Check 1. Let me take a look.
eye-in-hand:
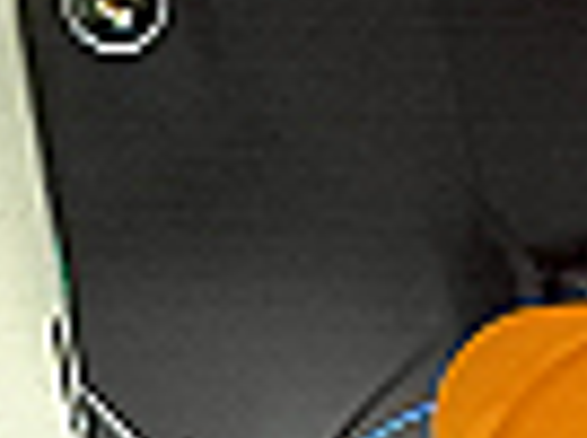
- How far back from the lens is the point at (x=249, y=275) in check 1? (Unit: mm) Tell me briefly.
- 414 millimetres or so.
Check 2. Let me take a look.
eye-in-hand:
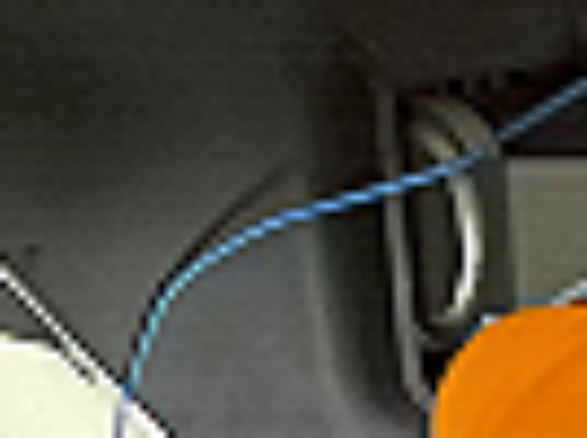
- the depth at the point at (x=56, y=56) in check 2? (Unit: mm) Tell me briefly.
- Somewhere near 398 millimetres.
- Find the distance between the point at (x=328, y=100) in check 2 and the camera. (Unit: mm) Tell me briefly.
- The point at (x=328, y=100) in check 2 sits about 429 millimetres away.
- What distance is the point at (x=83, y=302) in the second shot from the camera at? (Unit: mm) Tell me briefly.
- Estimated at 397 millimetres.
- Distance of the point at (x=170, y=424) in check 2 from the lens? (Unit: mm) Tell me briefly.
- Close to 410 millimetres.
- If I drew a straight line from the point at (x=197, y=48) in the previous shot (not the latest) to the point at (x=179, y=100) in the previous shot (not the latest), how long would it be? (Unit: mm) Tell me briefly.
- Approximately 31 millimetres.
